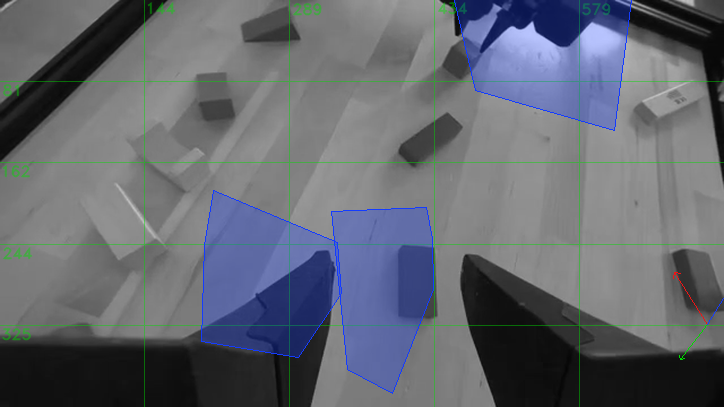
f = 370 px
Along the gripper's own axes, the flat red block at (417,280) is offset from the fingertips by 3.4 centimetres to the right, 11.4 centimetres down and 18.3 centimetres forward.
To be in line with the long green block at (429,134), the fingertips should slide 5.7 centimetres to the right.
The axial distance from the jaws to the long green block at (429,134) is 30.1 centimetres.
